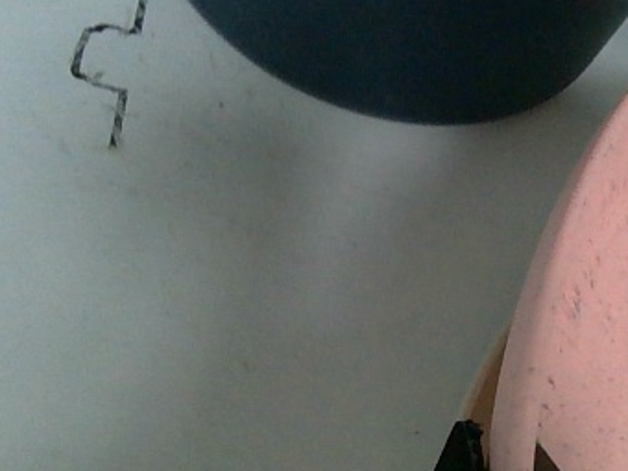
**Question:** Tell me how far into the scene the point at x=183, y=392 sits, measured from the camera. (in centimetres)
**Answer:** Maybe 18 cm.

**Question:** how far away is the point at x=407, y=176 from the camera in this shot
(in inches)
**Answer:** About 9 in from the camera.

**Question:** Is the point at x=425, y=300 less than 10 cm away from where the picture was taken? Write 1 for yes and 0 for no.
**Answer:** 0

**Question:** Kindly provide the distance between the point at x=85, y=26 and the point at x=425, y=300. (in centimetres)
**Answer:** roughly 12 cm

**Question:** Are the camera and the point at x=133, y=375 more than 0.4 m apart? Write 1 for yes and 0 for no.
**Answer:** 0

